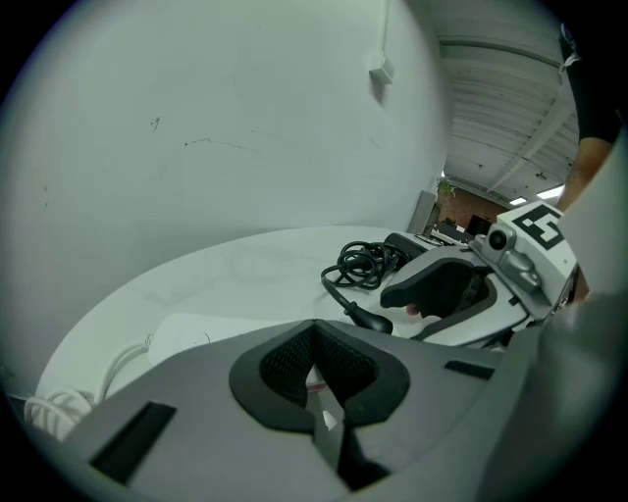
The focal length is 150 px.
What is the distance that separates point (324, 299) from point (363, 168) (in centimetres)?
47.7

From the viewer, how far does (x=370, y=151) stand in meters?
0.45

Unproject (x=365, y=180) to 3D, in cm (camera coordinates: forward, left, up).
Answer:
(50.4, -19.6, 25.2)

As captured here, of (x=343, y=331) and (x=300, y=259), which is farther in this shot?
(x=300, y=259)

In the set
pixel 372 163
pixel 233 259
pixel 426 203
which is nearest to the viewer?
pixel 233 259

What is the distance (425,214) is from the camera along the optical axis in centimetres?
103.7

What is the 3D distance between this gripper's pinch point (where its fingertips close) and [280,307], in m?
0.07

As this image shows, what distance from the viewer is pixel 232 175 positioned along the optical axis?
0.799 ft

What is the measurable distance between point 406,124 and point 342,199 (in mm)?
559

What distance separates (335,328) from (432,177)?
1.75 metres

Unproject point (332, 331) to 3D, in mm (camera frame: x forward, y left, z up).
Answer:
(84, -12, -52)

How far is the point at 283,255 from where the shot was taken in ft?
0.85

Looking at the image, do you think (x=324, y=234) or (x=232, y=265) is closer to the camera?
(x=232, y=265)

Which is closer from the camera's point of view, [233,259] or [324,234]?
[233,259]

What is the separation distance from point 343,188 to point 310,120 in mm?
229

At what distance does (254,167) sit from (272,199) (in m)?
0.08

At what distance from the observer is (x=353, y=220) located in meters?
0.57

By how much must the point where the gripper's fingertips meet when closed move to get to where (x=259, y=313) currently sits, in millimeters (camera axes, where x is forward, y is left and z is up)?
(38, 66, -17)

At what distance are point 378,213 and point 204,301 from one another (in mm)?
739

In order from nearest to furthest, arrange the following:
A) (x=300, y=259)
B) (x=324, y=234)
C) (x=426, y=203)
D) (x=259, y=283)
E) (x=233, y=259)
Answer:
(x=259, y=283)
(x=233, y=259)
(x=300, y=259)
(x=324, y=234)
(x=426, y=203)

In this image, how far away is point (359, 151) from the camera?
41.7cm

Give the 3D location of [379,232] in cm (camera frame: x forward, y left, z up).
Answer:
(54.4, -25.9, 6.1)

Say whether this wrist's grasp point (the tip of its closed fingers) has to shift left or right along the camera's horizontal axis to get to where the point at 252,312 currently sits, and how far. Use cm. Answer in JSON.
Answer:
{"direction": "left", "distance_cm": 7.3}

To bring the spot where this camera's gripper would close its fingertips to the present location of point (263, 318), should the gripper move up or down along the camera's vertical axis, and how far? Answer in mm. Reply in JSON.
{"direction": "down", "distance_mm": 21}

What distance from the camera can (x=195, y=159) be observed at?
0.19m

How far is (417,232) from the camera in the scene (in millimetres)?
1106

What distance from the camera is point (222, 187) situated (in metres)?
0.24
